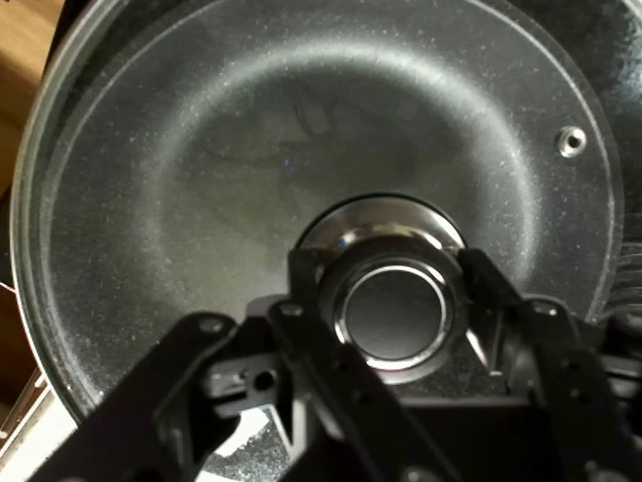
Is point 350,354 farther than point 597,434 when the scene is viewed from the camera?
Yes

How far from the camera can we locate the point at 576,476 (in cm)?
7.3

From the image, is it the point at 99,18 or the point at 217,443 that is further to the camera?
the point at 99,18

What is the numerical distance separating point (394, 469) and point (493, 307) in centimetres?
8.2

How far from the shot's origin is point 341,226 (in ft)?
0.59

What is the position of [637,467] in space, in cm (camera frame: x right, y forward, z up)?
(4.2, 7.4, -3.0)

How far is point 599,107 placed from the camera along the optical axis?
0.21 metres

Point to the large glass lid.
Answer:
(289, 140)

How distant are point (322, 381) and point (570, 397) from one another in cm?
4.1

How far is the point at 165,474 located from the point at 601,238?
204 mm

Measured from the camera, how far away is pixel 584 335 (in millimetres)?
123

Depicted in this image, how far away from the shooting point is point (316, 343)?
106 mm

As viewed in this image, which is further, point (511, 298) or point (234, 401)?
point (511, 298)

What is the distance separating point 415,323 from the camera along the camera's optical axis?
0.17 m

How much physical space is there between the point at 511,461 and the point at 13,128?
1.23 metres

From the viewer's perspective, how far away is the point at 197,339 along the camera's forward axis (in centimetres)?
11.1

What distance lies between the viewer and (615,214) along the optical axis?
222 mm

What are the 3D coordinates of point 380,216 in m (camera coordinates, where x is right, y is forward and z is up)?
(0.020, 0.180, 0.008)
